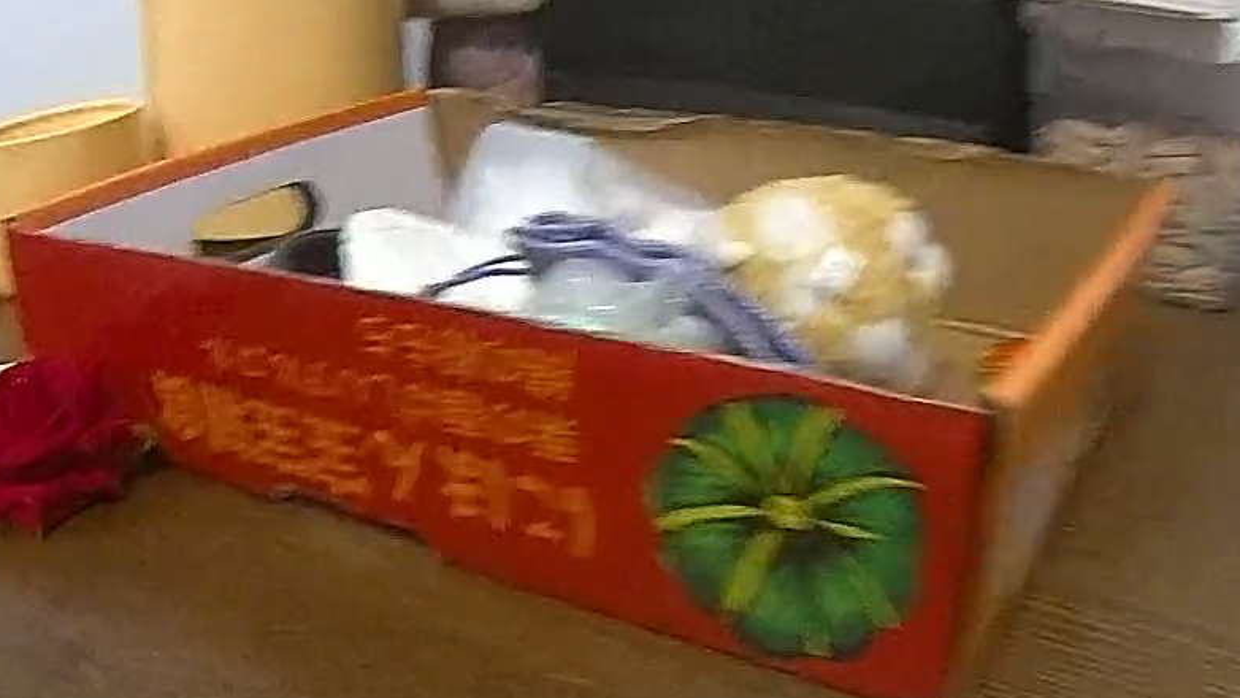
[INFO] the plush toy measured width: 6 cm
